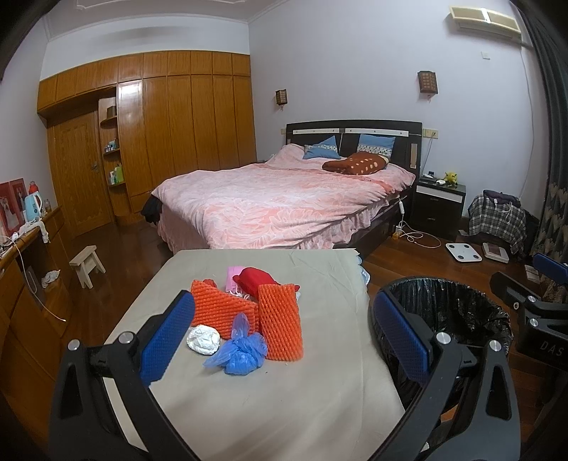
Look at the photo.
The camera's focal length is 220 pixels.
<question>How far from the surface at 142,295 is the surface at 431,87?
[A] 2.62 m
[B] 1.52 m
[C] 0.89 m</question>
<answer>A</answer>
<question>Relative to the camera, is the surface at 266,237 farther off than the surface at 223,130?
[A] Yes
[B] No</question>
<answer>B</answer>
<question>Is the surface at 198,77 at less than 2 m from the camera?
[A] Yes
[B] No</question>
<answer>B</answer>
<question>From the camera's point of view, is the surface at 360,136 more than 4 m away?
[A] No
[B] Yes</question>
<answer>A</answer>
